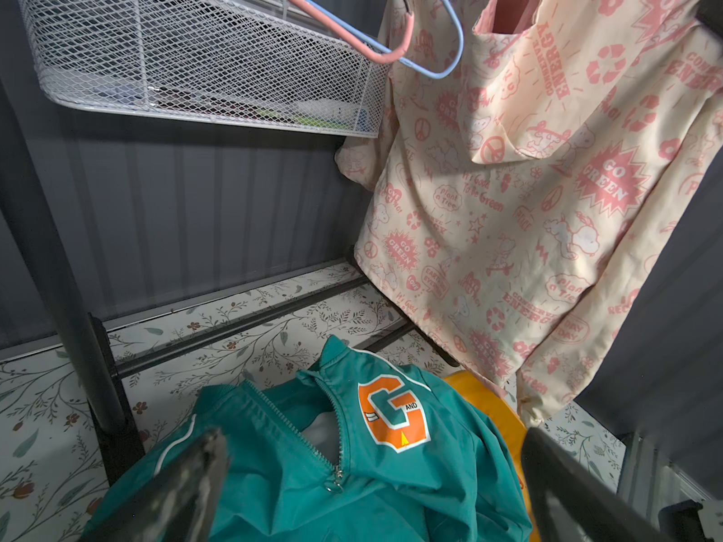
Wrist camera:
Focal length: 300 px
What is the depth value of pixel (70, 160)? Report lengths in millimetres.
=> 381 millimetres
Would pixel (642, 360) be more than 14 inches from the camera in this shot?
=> yes
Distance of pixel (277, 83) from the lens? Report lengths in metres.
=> 0.376 metres
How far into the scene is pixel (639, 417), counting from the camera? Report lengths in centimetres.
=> 65.4 centimetres
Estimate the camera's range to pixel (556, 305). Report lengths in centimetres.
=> 38.0 centimetres
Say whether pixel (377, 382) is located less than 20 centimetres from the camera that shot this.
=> no
